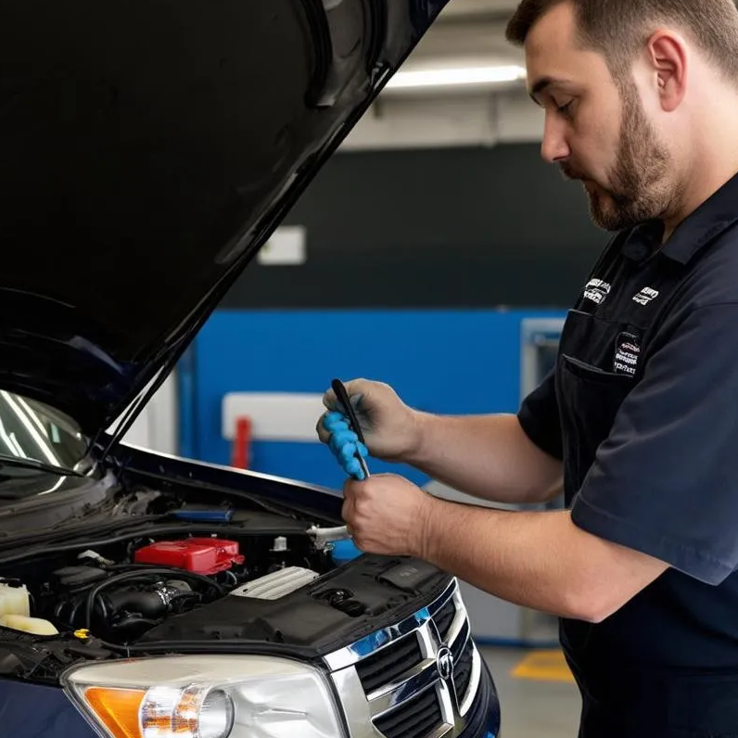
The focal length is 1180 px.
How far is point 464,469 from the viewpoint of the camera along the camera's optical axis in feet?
6.80

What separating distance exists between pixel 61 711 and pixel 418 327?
4.19 m

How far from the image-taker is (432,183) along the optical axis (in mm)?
8836

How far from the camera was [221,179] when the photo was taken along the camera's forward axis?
248 centimetres

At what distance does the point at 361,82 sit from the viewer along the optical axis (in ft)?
7.70

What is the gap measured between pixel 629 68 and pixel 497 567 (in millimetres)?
644

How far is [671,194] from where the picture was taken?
1541 mm

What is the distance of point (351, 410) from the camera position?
195cm

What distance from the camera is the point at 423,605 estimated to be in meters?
2.16

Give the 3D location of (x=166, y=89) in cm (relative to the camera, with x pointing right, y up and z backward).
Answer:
(-39, 53, -226)

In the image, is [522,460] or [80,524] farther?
[80,524]

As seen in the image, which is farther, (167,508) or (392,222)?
(392,222)

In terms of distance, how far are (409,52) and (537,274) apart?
18.6ft

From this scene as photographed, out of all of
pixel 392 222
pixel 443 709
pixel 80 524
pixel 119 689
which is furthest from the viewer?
pixel 392 222

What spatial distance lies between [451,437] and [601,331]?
1.52ft

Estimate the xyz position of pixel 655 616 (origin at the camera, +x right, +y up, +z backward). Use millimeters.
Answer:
(371, -319, -1515)

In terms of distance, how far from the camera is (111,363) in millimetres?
2809

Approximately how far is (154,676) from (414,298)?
6.46m

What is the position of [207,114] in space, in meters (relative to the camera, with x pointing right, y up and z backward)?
(-0.32, 0.50, -2.34)

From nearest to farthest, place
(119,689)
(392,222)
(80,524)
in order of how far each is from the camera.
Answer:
1. (119,689)
2. (80,524)
3. (392,222)

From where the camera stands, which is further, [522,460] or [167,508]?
[167,508]

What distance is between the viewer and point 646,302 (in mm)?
1604

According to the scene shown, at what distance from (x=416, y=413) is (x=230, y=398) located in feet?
14.2
